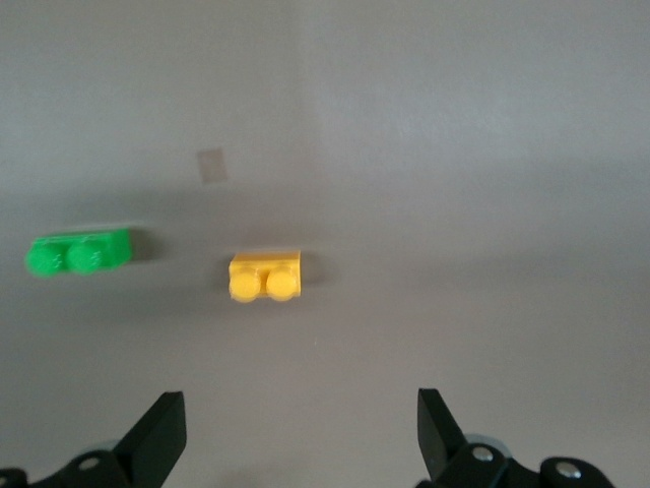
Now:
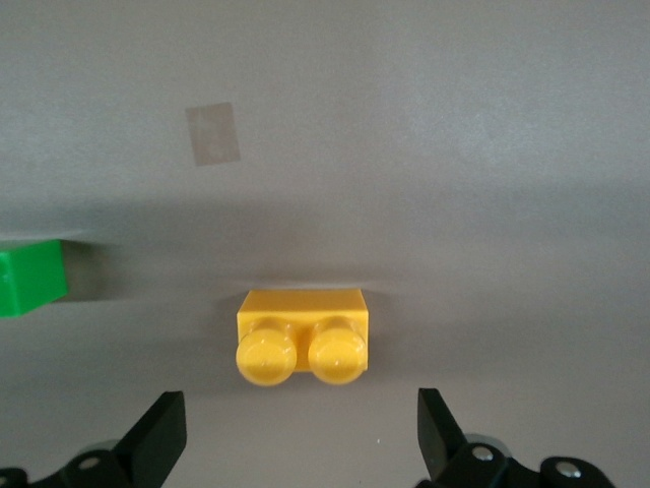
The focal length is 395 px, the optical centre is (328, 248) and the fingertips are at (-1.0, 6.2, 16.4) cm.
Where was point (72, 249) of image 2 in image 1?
[135, 233]
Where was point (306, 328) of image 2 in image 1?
[266, 272]
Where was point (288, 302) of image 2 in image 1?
[257, 258]
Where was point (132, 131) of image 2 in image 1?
[164, 165]
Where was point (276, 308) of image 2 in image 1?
[250, 261]
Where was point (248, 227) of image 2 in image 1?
[234, 216]
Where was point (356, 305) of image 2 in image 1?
[294, 258]
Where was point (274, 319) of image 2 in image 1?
[249, 268]
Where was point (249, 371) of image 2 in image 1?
[235, 295]
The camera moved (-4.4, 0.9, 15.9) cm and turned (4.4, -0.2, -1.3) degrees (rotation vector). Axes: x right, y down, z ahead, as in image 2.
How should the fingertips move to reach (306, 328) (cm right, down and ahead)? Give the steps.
Match in image 1: (266, 272)
Lens distortion: small
With the camera's turn undone = (266, 272) rotated by (-4.4, 0.2, 1.3) degrees = (266, 301)
Shift in x = 266 − 306 = -40 px
Pixels from centre = 266 − 328 = -62 px
Depth = (focal length × move right − pixels from centre × move ahead) / shift = (395 × (-4.4) − (-62) × 15.9) / (-40) = (-1738 − (-985.8)) / (-40) = -752.2 / (-40) = 18.8 cm
Right of the camera = (x − centre x) × depth / focal length = (306 − 328) × 18.8 / 395 = -1.0 cm
Down from the camera = (y − centre y) × depth / focal length = (328 − 248) × 18.8 / 395 = 3.8 cm
Offset = (right, down, depth) − fingertips = (-1.0, 3.8, 18.8) − (-1.0, 6.2, 16.4) = (0.0, -2.4, 2.4) cm
Is that point where the fingertips would close? no
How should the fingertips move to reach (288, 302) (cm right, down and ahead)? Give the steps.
Match in image 1: (257, 258)
Lens distortion: small, but the point shifts too little to triangulate reliably
Depth by eye ≈ 20.2 cm
Right of the camera = (x − centre x) × depth / focal length = (288 − 328) × 20.2 / 395 = -2.0 cm
Down from the camera = (y − centre y) × depth / focal length = (302 − 248) × 20.2 / 395 = 2.8 cm
Offset = (right, down, depth) − fingertips = (-2.0, 2.8, 20.2) − (-1.0, 6.2, 16.4) = (-1.0, -3.4, 3.8) cm
Is that point where the fingertips would close? no
